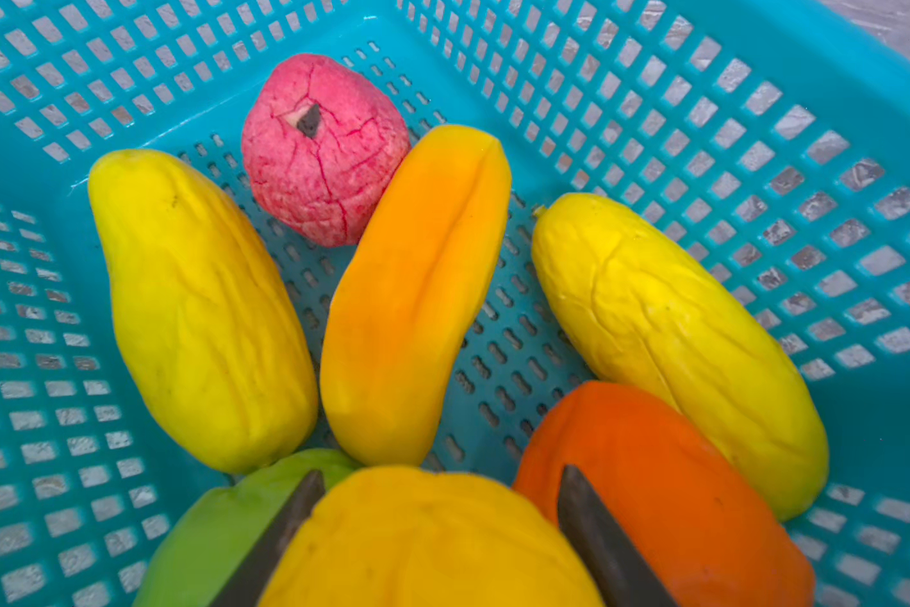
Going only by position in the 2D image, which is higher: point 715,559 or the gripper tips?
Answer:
The gripper tips.
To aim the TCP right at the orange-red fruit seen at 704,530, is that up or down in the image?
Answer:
Down.
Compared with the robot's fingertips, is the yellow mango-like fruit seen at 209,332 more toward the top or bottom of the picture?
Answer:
Top.
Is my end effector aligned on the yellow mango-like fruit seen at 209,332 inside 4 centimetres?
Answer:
No.
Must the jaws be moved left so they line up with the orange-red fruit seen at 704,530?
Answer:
No.
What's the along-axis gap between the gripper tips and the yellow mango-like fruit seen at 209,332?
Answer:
4.8 centimetres.
